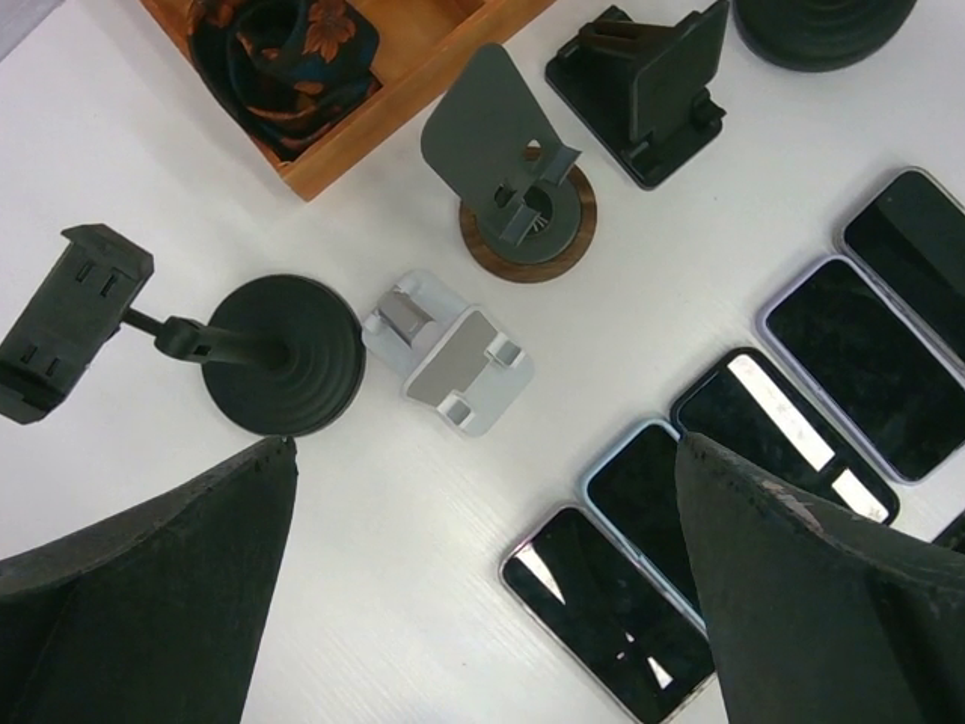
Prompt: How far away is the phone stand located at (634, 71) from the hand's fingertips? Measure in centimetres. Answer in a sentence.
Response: The gap between the jaw tips and the phone stand located at (634, 71) is about 27.5 centimetres.

